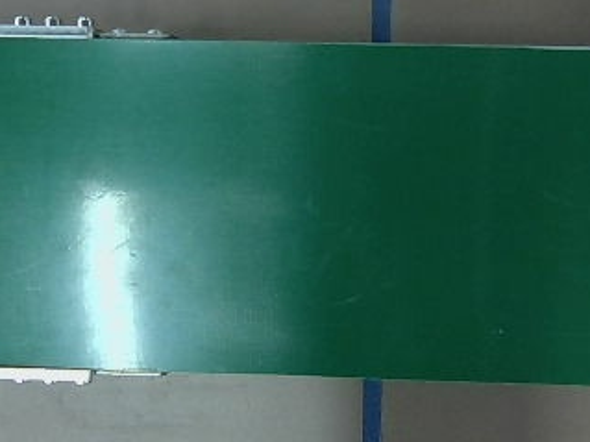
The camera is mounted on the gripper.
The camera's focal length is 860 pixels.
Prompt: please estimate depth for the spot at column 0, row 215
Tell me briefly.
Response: I'd estimate 386 mm.

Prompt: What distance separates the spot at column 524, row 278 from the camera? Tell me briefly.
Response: Its depth is about 383 mm.

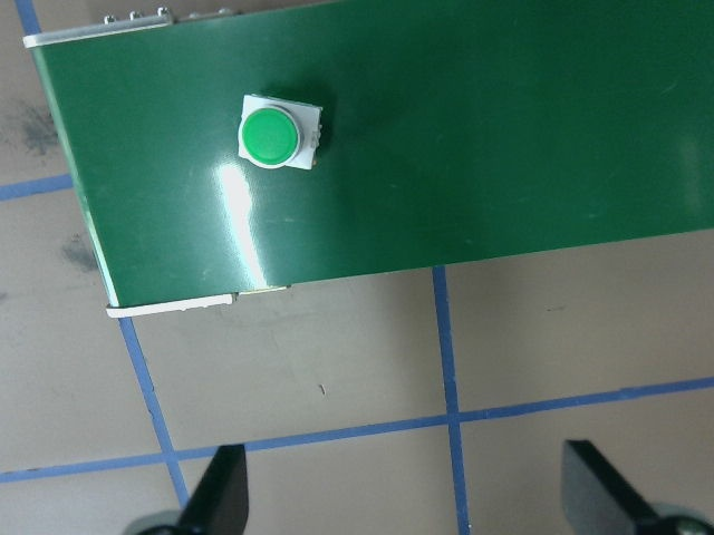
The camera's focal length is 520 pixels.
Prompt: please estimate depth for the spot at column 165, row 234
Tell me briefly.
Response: I'd estimate 302 mm.

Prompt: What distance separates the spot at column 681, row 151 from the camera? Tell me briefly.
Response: Its depth is about 292 mm.

